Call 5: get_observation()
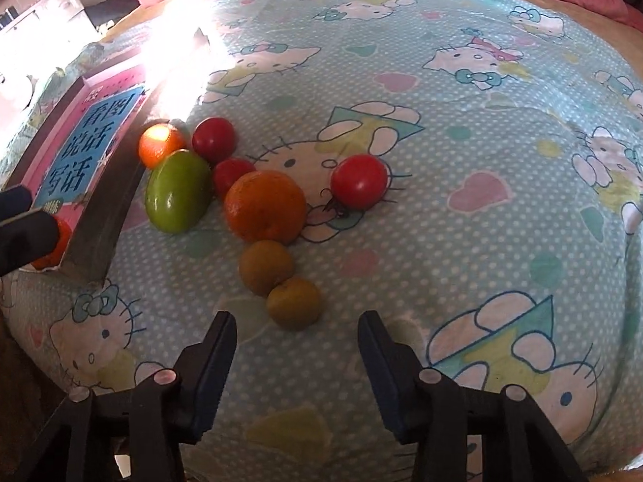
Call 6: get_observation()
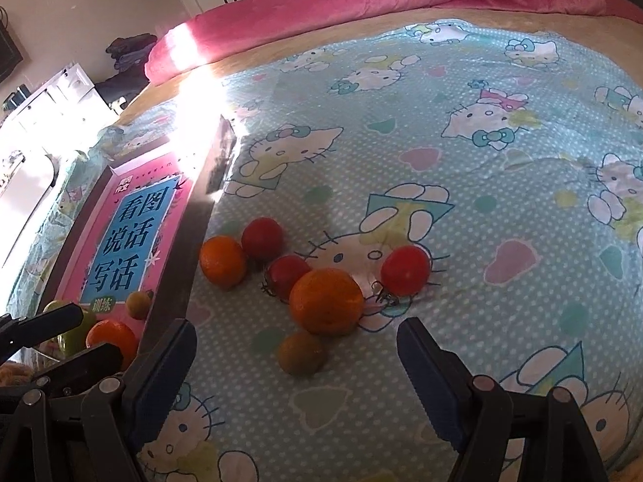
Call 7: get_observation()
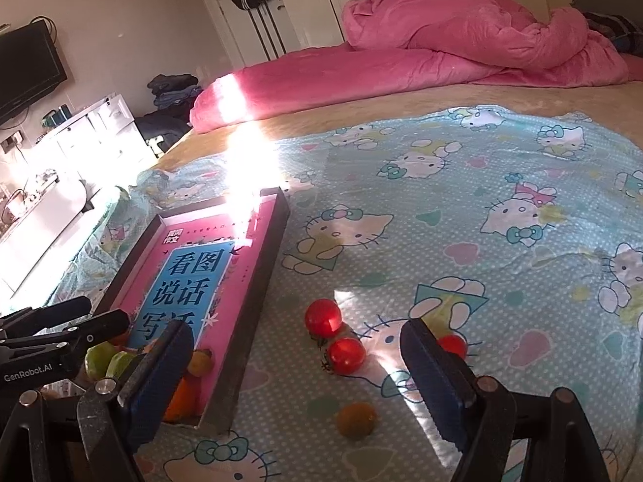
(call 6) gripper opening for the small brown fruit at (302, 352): 26 mm
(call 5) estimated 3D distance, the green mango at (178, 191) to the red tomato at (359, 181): 100 mm
